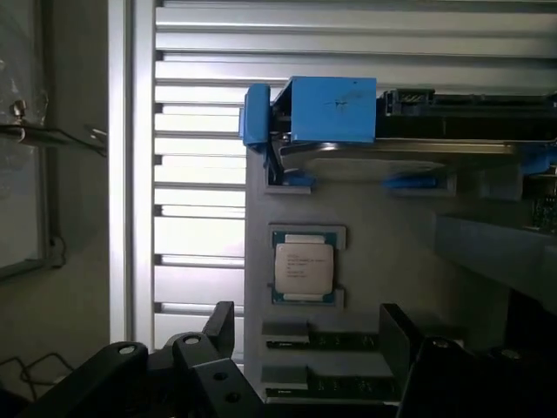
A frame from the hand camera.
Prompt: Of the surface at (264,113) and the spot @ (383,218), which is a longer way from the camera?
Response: the spot @ (383,218)

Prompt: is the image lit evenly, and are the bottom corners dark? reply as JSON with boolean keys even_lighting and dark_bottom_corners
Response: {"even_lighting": false, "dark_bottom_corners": true}

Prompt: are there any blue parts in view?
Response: Yes, there are blue parts near the top of the grey fixture.

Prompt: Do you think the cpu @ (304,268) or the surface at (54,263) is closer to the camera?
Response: the cpu @ (304,268)

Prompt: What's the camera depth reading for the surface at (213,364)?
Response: 3.4 inches

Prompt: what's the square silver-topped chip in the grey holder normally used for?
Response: running a computer's processing

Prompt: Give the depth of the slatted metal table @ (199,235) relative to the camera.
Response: 10.8 inches

